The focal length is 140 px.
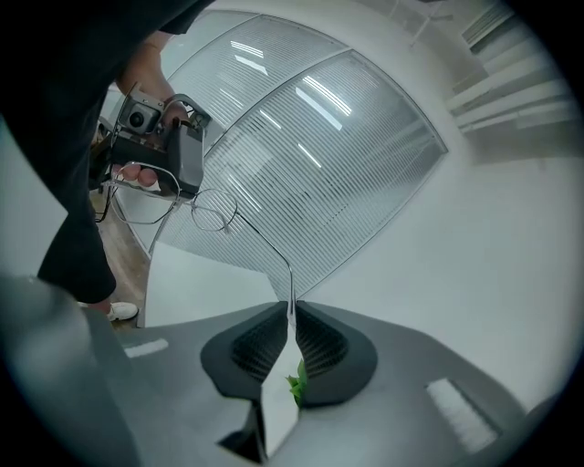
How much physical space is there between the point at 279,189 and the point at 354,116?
59.5 centimetres

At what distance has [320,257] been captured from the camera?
0.772 m

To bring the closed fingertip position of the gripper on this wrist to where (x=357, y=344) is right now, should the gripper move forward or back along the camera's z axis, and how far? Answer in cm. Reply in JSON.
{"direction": "back", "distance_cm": 5.7}

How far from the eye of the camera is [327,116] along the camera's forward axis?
1.986 feet

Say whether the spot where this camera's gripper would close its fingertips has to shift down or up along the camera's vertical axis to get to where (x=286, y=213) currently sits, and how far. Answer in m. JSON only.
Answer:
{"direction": "up", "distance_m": 0.153}

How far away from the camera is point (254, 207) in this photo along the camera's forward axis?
0.726 metres

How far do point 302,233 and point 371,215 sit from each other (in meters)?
0.406

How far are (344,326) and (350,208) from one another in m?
0.730

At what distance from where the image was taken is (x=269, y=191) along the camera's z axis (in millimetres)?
707

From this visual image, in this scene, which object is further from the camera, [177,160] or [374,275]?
[374,275]

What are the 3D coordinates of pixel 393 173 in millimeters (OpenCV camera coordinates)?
(577, -337, 650)

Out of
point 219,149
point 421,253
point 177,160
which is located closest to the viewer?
point 177,160

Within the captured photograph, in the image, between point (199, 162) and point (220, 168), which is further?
point (220, 168)

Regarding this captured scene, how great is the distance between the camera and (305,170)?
0.678 metres

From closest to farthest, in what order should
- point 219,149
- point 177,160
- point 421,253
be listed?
point 177,160
point 421,253
point 219,149

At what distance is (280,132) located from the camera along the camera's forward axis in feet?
2.095

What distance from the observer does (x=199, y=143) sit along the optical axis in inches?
4.33

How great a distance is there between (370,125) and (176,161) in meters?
0.914

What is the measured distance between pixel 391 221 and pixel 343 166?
0.414 metres

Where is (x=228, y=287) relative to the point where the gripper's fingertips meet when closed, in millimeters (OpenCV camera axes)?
(-262, 180, 424)

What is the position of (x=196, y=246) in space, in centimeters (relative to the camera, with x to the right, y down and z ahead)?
(-61.2, 9.0, 77.9)

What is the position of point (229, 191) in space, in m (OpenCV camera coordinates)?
(-0.349, -0.226, 0.712)

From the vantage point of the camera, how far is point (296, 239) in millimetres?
755

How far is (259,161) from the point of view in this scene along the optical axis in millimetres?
676

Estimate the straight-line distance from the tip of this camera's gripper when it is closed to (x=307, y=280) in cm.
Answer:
74.2

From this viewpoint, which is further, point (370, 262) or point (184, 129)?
point (370, 262)

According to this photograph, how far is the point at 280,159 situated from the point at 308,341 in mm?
752
